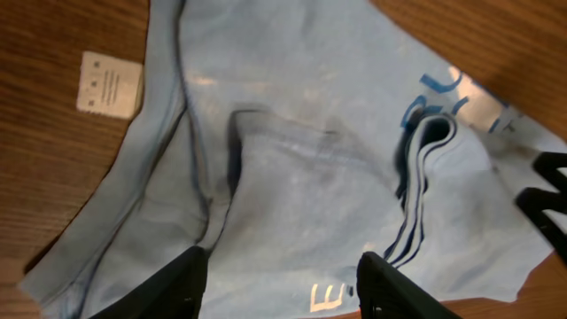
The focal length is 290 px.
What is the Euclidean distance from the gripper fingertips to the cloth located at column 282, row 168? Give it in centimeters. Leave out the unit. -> 6.4
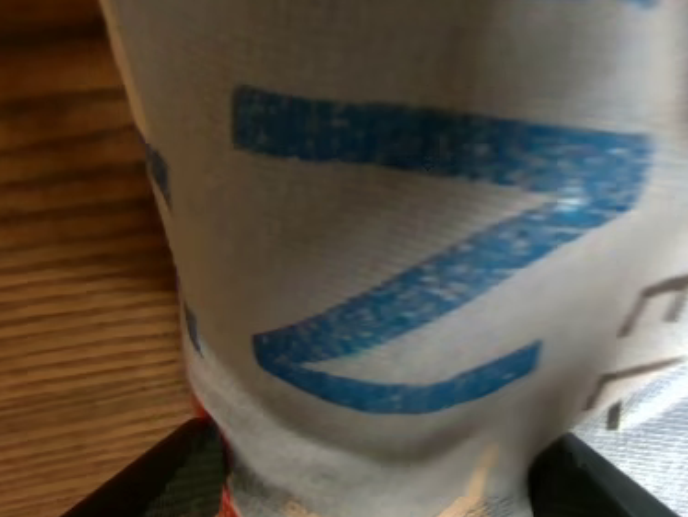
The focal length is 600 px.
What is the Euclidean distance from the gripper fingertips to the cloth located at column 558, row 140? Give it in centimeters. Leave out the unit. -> 5.6
